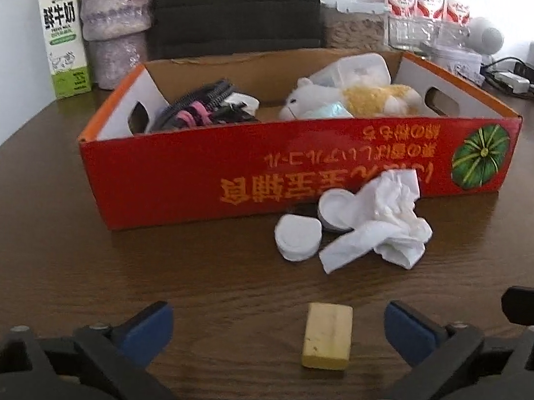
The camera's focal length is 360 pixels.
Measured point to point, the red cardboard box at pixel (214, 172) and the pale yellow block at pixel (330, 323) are 11.8 cm apart.
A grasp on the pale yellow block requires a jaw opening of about 2.2 cm.
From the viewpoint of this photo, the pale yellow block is 16.7 cm away.
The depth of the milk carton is 46.8 cm.
